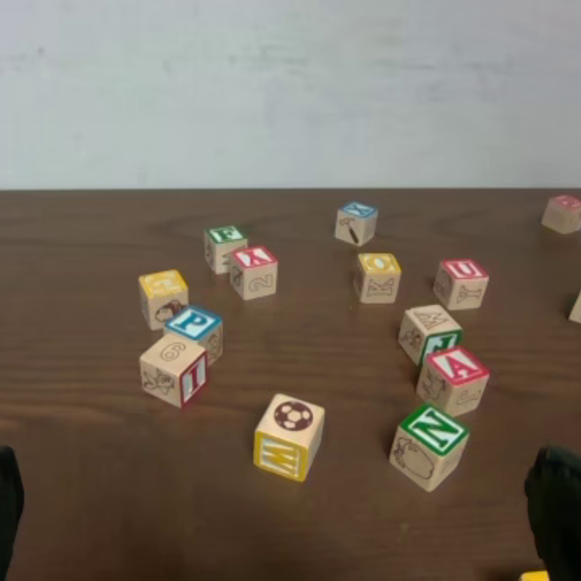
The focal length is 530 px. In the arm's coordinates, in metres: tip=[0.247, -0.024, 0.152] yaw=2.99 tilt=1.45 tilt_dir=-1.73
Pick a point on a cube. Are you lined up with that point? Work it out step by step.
Cube: pixel (289, 430)
Spot straight below the gripper: below the image
Gap right in the image ≈ 0.019 m
Gap up in the image ≈ 0.130 m
Image right, in the arm's axes = (cos(yaw), sin(yaw)) = (cos(2.99), sin(2.99)) = (-0.989, 0.151)
Image up, in the arm's axes = (-sin(yaw), cos(yaw)) = (-0.151, -0.989)
Move = gap right × image right + gap up × image up = 0.019 × (-0.989, 0.151) + 0.130 × (-0.151, -0.989) = (-0.038, -0.126) m
New position = tip + move = (0.247, -0.024) + (-0.038, -0.126) = (0.209, -0.150) m
Length of the move = √((-0.038)² + (-0.126)²) = 0.132 m
Lined up (within 0.02 m)? 0.132 ≥ 0.02, so no
